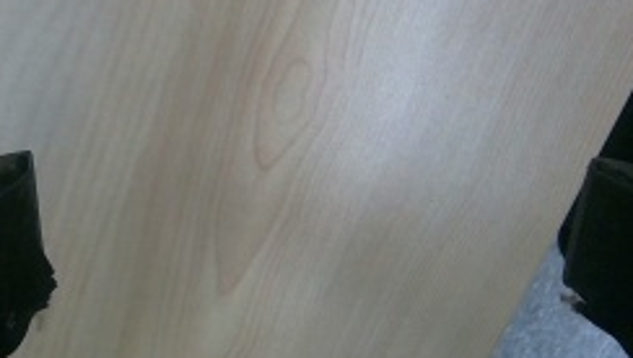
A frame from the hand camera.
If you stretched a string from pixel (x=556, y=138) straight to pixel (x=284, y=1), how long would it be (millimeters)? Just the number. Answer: 118
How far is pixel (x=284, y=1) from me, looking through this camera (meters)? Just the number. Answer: 0.20
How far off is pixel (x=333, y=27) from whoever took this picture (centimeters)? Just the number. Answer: 21
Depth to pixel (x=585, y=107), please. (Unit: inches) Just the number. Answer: 9
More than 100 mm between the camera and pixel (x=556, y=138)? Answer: Yep
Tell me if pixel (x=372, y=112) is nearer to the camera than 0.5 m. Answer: Yep
